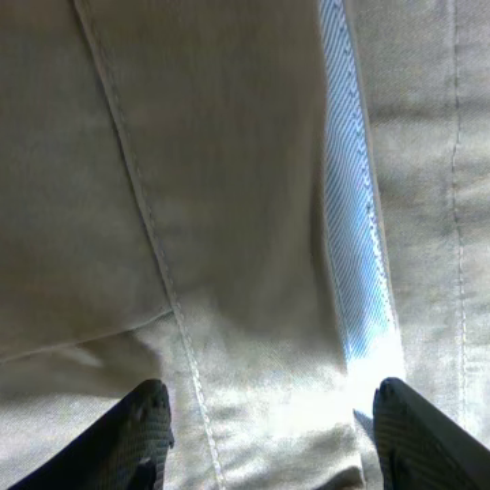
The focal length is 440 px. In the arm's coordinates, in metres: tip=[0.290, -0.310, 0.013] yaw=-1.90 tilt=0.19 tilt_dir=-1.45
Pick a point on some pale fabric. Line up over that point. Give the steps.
Pale fabric: at (80, 244)
Going straight down, the gripper lands at: (260, 367)
Offset right in the picture ≈ -0.037 m
Offset up in the picture ≈ 0.033 m
Picture right, in the arm's axes = (cos(yaw), sin(yaw)) = (cos(-1.90), sin(-1.90)) = (-0.323, -0.946)
Picture up, in the arm's axes = (-sin(yaw), cos(yaw)) = (0.946, -0.323)
Move = offset right · picture right + offset up · picture up = -0.037 · (-0.323, -0.946) + 0.033 · (0.946, -0.323) = (0.043, 0.024) m
New position = tip + move = (0.290, -0.310) + (0.043, 0.024) = (0.333, -0.286) m
Distance to move = √(0.043² + 0.024²) = 0.049 m
Lined up to begin with (within 0.02 m)? 0.049 ≥ 0.02, so no
